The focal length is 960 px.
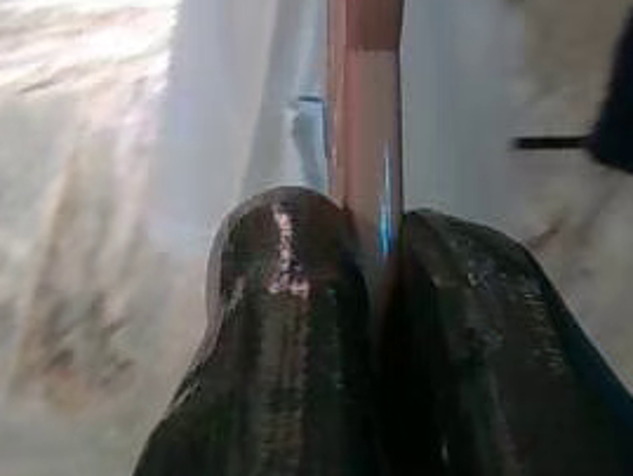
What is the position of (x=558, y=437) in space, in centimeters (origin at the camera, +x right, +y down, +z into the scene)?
(1.6, 1.3, 6.2)

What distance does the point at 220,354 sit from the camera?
6.9 centimetres

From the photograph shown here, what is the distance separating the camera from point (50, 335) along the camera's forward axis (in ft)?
3.887

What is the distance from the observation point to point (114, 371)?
112.7 cm

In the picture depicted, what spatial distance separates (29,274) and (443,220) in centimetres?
126.0

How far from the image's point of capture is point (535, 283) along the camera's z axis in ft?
0.247

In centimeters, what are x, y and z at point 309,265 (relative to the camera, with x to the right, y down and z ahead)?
(-0.1, 0.2, 7.5)

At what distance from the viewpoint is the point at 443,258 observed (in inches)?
3.15

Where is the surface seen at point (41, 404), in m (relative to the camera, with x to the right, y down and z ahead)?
(-0.314, 0.189, 1.101)

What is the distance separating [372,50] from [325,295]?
0.034 metres

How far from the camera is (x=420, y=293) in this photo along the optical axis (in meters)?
0.079

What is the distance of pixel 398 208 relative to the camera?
92 mm

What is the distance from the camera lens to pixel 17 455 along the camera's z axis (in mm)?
1048

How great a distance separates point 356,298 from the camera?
7.5 centimetres
